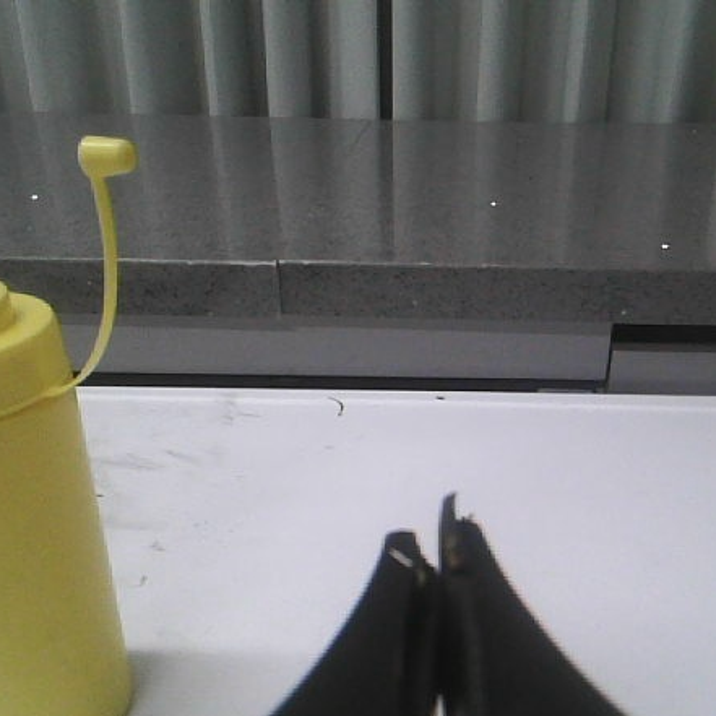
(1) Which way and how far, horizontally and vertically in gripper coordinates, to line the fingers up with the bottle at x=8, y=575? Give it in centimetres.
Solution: left by 13.2, down by 7.7
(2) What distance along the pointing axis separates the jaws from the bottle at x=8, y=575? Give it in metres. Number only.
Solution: 0.114
